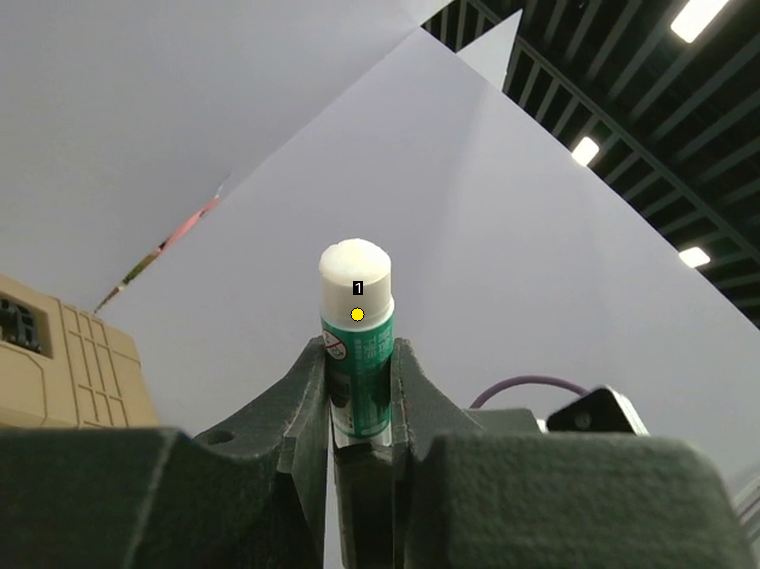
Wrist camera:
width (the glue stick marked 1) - 19 mm
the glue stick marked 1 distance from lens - 118 mm
